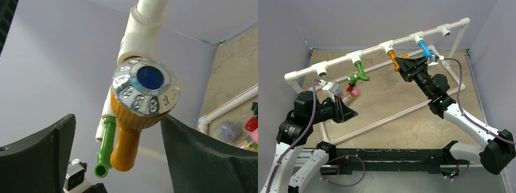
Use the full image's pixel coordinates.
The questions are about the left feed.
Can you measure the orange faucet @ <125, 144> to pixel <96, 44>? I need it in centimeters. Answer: Just about 71.0 cm.
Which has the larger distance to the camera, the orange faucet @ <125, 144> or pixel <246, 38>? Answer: I'd go with pixel <246, 38>.
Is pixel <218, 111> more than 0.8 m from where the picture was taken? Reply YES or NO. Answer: NO
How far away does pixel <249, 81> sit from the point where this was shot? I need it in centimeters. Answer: The depth is 54.8 cm.
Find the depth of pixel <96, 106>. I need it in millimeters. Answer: That's 738 mm.
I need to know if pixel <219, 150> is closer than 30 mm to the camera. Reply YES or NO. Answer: NO
